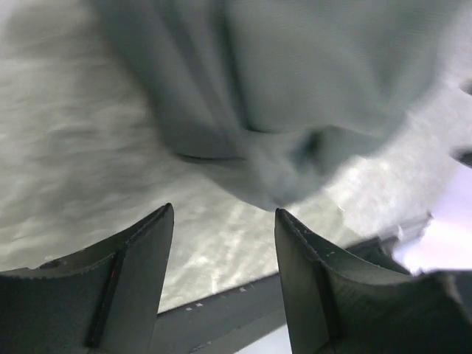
In the direction the gripper is pointing, how far off is the grey cloth at (x=269, y=90)? 1.4 inches.
Estimate how far the grey cloth at (x=269, y=90) sits to the left or right of the gripper tips. Right: 0.8 inches.
